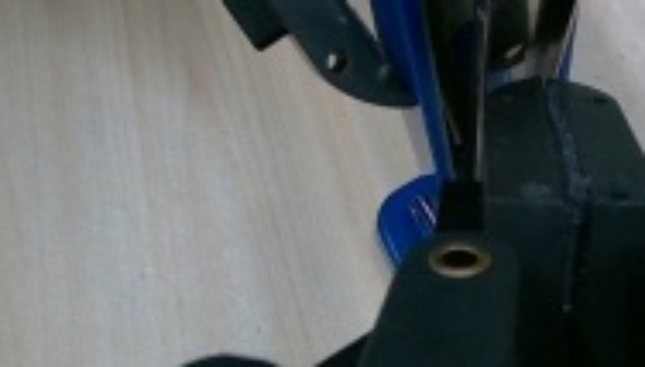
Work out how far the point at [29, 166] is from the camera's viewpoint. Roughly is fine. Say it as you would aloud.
Twenty-three centimetres.
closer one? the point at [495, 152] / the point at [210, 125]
The point at [495, 152].
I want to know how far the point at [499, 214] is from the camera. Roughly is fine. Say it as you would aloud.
Seven centimetres.
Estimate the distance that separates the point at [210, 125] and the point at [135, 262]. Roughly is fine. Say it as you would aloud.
Four centimetres.
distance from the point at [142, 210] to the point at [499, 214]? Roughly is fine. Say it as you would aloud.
Fifteen centimetres.
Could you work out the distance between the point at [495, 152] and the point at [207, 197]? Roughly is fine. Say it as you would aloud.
Fourteen centimetres.
